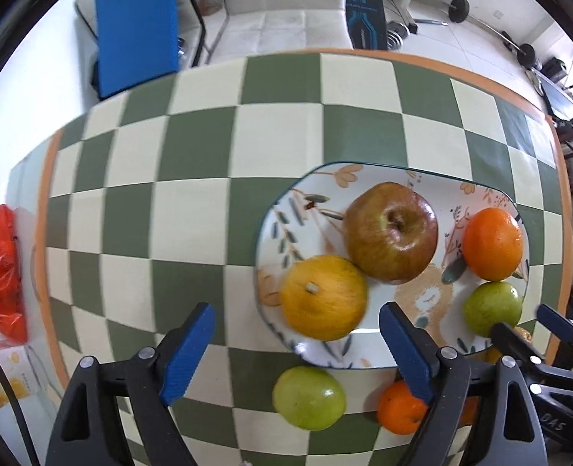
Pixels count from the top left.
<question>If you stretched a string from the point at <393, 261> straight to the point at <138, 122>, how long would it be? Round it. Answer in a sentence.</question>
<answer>I get 0.28 m.</answer>
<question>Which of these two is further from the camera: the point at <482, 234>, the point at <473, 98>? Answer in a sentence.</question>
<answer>The point at <473, 98> is deeper.</answer>
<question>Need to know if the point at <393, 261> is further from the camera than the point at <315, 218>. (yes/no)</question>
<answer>No</answer>
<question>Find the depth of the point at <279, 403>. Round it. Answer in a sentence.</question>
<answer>It's roughly 0.15 m from the lens.</answer>
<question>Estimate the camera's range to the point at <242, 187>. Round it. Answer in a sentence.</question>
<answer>It's roughly 0.20 m from the lens.</answer>
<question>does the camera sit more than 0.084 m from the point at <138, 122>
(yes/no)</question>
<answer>Yes</answer>
